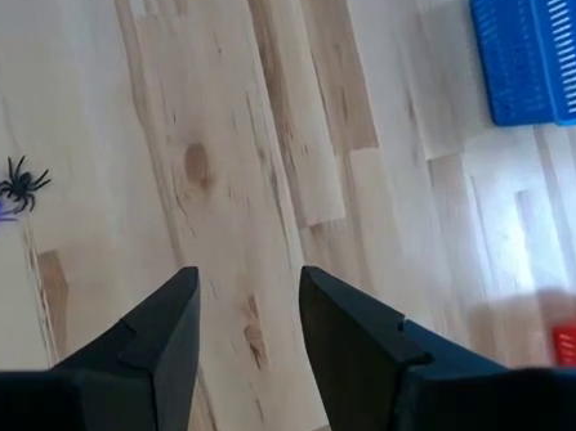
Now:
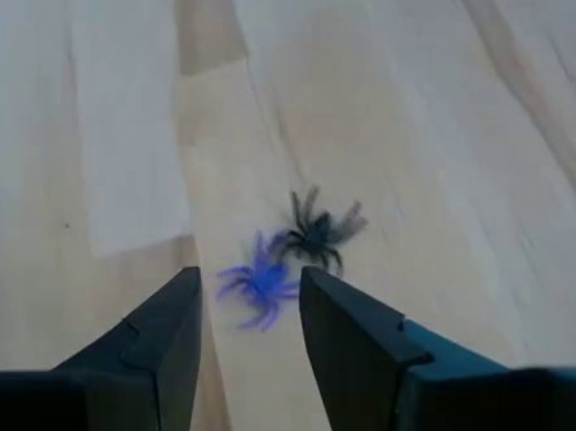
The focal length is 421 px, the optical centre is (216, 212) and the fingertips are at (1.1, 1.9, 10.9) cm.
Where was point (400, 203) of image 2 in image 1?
[71, 172]
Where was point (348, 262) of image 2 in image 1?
[38, 203]
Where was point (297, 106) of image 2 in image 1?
[18, 99]
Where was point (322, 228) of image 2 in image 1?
[25, 181]
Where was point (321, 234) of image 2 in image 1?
[23, 185]
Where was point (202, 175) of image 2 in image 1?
out of view
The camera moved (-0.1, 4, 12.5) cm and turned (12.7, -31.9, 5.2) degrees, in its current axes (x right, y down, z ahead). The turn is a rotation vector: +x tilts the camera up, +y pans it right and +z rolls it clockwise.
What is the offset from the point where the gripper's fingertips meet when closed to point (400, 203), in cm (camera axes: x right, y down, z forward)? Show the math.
Same point in image 1: (71, 172)
Lens distortion: small
Without the rotation = (71, 172) rotated by (-12.7, 31.9, -5.2) degrees = (314, 270)
Shift in x = 314 - 400 = -86 px
Pixels from centre = 314 - 216 = 98 px
Depth = (focal length × move right - pixels from centre × move ahead) / shift = (421 × (-0.1) - 98 × 12.5) / (-86) = (-42.1 - 1225) / (-86) = -1267.1 / (-86) = 14.7 cm
Right of the camera = (x - centre x) × depth / focal length = (400 - 216) × 14.7 / 421 = 6.4 cm
Down from the camera = (y - centre y) × depth / focal length = (203 - 212) × 14.7 / 421 = -0.3 cm
From the fingertips = (right, down, depth) - fingertips = (6.4, -0.3, 14.7) - (1.1, 1.9, 10.9) = (5.3, -2.2, 3.8) cm
Would closing now pinch that exact spot? no
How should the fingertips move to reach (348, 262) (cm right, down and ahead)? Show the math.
Same point in image 1: (38, 203)
Lens distortion: small
Without the rotation = (38, 203) rotated by (-12.7, 31.9, -5.2) degrees = (286, 302)
Shift in x = 286 - 348 = -62 px
Pixels from centre = 286 - 216 = 70 px
Depth = (focal length × move right - pixels from centre × move ahead) / shift = (421 × (-0.1) - 70 × 12.5) / (-62) = (-42.1 - 875) / (-62) = -917.1 / (-62) = 14.8 cm
Right of the camera = (x - centre x) × depth / focal length = (348 - 216) × 14.8 / 421 = 4.6 cm
Down from the camera = (y - centre y) × depth / focal length = (262 - 212) × 14.8 / 421 = 1.8 cm
From the fingertips = (right, down, depth) - fingertips = (4.6, 1.8, 14.8) - (1.1, 1.9, 10.9) = (3.5, -0.1, 3.9) cm
Would closing now pinch that exact spot? no
